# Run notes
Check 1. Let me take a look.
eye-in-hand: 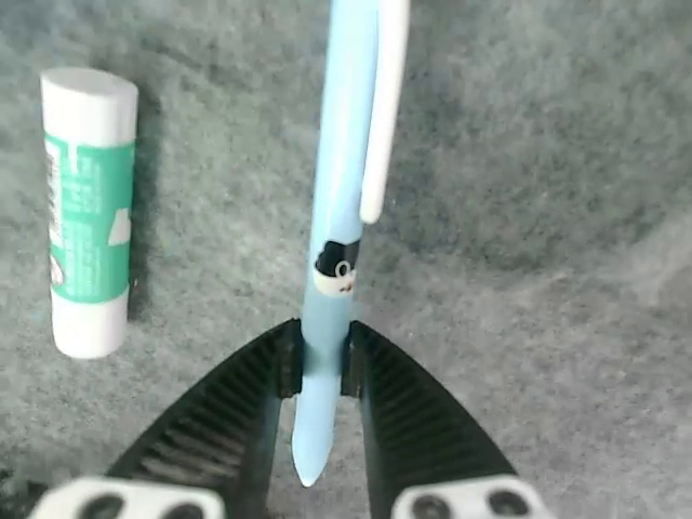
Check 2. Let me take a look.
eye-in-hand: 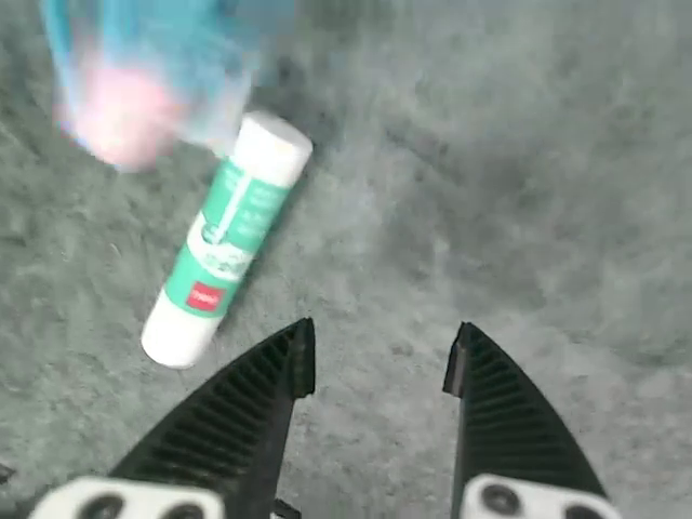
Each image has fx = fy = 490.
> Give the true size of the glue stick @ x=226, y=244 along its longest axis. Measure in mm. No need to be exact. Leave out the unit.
84
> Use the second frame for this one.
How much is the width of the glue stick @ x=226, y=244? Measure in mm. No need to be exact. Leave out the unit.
20
